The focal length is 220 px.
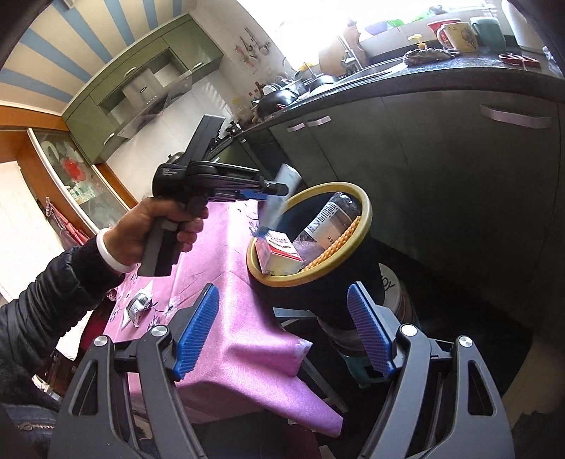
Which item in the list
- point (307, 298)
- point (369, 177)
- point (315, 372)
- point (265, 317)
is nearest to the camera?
point (265, 317)

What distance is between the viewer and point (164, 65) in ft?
5.45

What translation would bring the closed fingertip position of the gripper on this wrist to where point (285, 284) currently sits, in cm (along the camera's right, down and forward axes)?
(0.6, 3.5, 16.6)

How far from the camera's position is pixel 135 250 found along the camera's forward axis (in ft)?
0.73

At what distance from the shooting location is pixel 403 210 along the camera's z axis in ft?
2.12

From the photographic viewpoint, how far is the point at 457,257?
1.698ft

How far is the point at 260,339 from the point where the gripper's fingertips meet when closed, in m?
0.15

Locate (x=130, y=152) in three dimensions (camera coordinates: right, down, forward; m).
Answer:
(-1.714, -0.920, 1.936)

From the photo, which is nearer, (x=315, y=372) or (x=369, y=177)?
(x=315, y=372)

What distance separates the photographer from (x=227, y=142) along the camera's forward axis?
6.111 ft

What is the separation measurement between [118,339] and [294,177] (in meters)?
0.54

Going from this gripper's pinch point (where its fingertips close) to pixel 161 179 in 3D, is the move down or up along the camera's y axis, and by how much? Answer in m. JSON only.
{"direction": "up", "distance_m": 0.096}

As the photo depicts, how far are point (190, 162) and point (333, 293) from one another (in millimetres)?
283

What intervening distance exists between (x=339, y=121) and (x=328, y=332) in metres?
0.60

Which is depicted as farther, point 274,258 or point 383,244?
point 383,244

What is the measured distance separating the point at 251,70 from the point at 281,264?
2119 millimetres

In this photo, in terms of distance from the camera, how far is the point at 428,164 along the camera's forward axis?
41.6 cm

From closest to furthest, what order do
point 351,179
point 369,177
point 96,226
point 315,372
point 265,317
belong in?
point 265,317 → point 315,372 → point 369,177 → point 351,179 → point 96,226

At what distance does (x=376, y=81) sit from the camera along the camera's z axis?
0.36 meters

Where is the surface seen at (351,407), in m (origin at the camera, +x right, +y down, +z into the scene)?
(0.261, 0.642, 0.577)

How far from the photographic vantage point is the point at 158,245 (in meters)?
0.23

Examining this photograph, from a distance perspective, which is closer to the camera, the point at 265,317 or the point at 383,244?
the point at 265,317

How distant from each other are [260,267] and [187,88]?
8.089 ft

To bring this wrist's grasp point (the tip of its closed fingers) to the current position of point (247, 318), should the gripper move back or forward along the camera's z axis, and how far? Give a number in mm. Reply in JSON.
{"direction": "forward", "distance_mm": 135}

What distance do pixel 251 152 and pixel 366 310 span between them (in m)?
1.88

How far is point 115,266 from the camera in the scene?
0.719 feet

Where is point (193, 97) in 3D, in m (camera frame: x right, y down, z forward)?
(-1.000, -1.552, 1.999)
